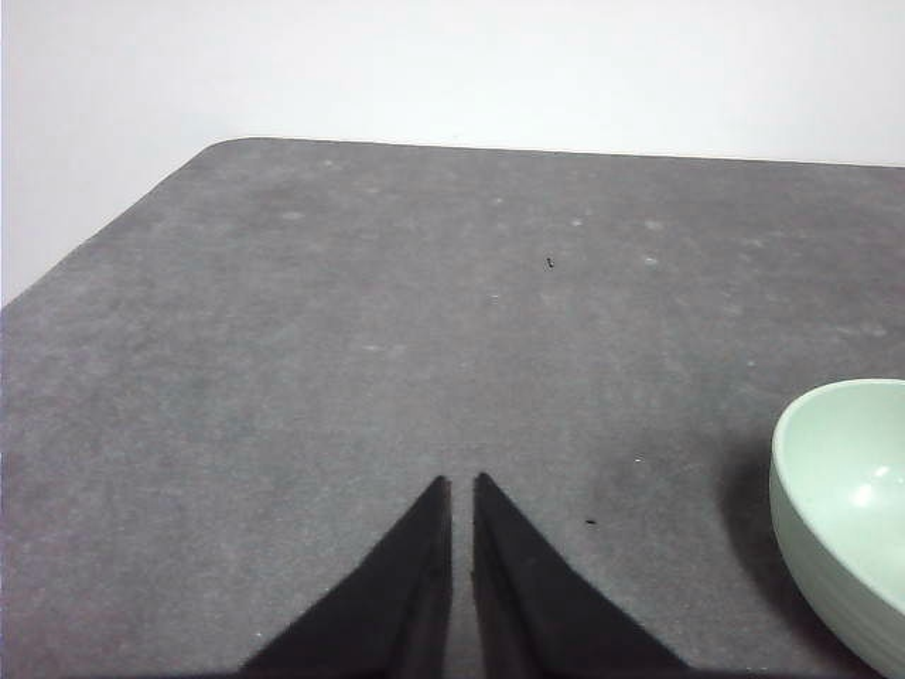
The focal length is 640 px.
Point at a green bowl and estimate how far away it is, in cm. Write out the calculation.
Position in the image: (849, 509)
Endpoints: (837, 382), (837, 637)
Span in pixels = 637 - 382 = 255 px
Real span ~ 10.0 cm
Depth = focal length * real span / span in pixels = 640 * 10.0 / 255 = 25.1 cm
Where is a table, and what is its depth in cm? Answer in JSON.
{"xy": [214, 149], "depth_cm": 67.6}
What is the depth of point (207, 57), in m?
0.654
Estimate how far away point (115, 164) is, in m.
0.713
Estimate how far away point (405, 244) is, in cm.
49.2
